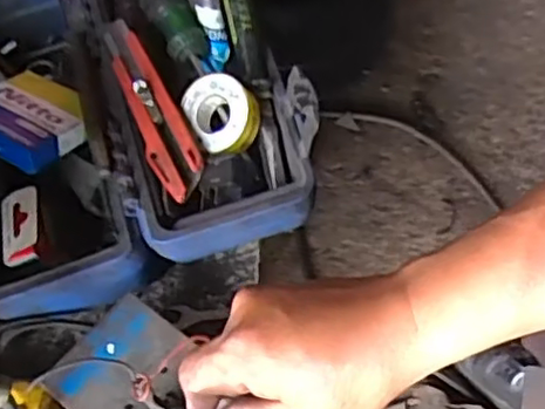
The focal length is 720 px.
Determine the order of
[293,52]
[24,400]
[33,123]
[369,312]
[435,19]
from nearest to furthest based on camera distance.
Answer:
[369,312] < [24,400] < [33,123] < [293,52] < [435,19]

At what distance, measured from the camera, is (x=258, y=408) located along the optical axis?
347 mm

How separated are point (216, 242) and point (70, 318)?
0.119 m

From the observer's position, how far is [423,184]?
0.891 m

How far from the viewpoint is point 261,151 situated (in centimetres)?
50.3

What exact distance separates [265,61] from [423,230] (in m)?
0.403

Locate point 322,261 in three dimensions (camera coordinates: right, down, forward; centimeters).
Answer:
(6.2, 7.0, 86.3)

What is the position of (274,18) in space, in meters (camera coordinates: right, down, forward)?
(0.005, -0.213, 0.871)

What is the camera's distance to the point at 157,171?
49.5 centimetres

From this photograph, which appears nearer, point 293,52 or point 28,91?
point 28,91

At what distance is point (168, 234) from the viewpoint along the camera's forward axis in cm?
47.1

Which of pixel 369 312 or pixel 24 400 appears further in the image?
pixel 24 400

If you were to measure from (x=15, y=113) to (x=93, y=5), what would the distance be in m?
0.112

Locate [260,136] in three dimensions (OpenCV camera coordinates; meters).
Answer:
(-0.007, -0.045, 0.503)

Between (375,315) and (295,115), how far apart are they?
20.9 cm

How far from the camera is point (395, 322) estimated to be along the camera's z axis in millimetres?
327

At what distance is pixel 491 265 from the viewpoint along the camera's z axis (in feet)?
1.053

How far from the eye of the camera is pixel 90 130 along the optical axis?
512 millimetres

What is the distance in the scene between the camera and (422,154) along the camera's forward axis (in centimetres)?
91.3

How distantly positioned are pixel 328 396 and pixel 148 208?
0.689 feet

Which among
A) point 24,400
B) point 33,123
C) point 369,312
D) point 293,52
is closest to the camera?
point 369,312

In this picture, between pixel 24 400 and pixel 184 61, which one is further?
pixel 184 61
